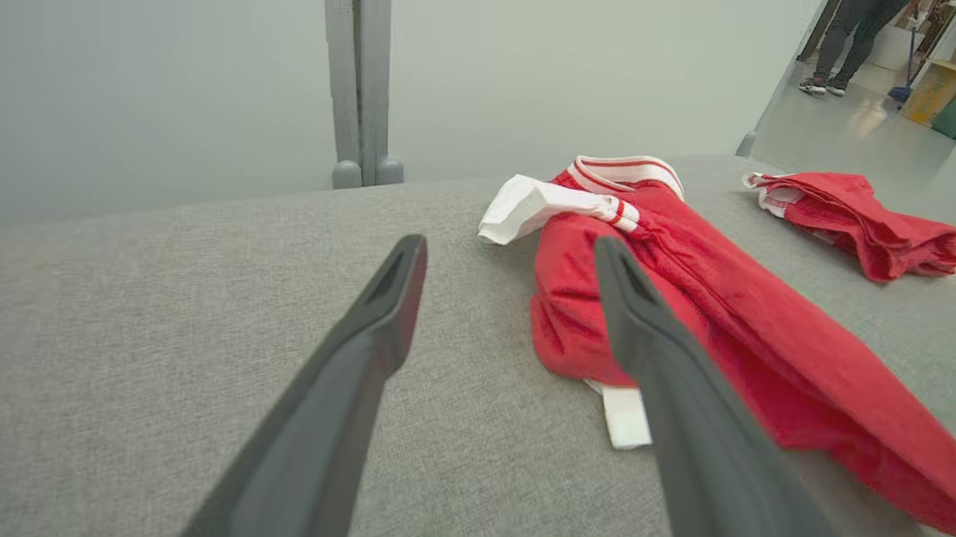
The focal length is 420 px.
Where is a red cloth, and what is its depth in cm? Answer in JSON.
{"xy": [899, 244], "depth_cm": 34.0}
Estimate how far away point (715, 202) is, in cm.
43.0
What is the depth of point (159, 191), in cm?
53.3
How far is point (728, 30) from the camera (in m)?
0.821
